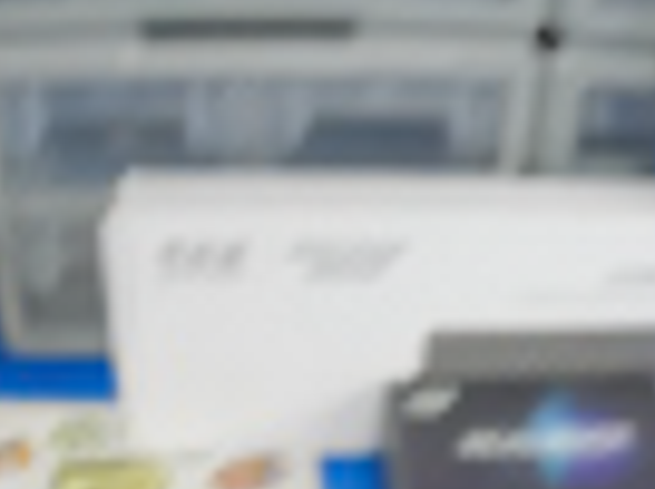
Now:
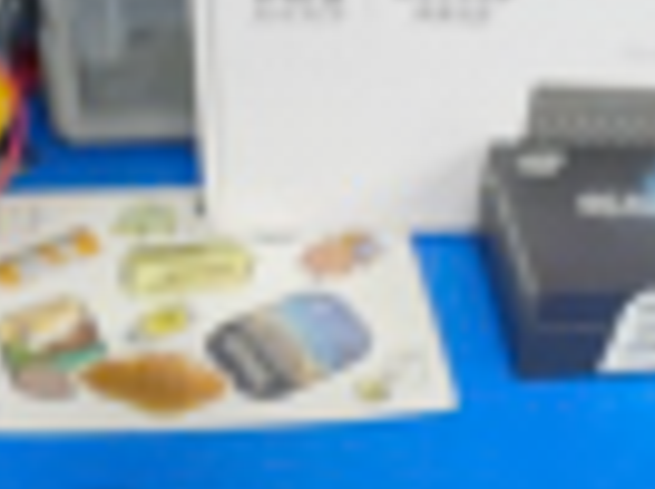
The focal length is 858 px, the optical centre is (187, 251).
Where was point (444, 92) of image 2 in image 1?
[341, 338]
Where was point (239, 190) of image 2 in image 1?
[156, 419]
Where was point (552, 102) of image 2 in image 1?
[445, 344]
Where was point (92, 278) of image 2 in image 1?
out of view
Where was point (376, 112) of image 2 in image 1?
[277, 355]
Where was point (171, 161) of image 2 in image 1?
[107, 375]
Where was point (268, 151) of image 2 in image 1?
[181, 385]
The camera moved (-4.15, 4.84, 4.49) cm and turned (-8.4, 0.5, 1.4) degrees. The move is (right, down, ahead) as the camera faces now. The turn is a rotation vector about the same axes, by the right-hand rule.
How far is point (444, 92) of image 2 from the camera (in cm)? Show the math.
Same point in image 1: (341, 338)
Lens distortion: too large to triangulate
Depth ~ 35.1 cm
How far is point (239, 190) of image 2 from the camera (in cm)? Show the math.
Same point in image 1: (156, 419)
Lens distortion: small
Without the rotation = (156, 419) rotated by (8.4, -0.5, -1.4) degrees = (152, 292)
Disparity in y = 292 - 190 = 102 px
Pixels from centre = 292 - 251 = 41 px
Depth = (focal length * move down - pixels from centre * move ahead) / disparity = (858 * 4.84 - 41 * 4.49) / 102 = (4152.72 - 184.09) / 102 = 3968.63 / 102 = 38.9 cm
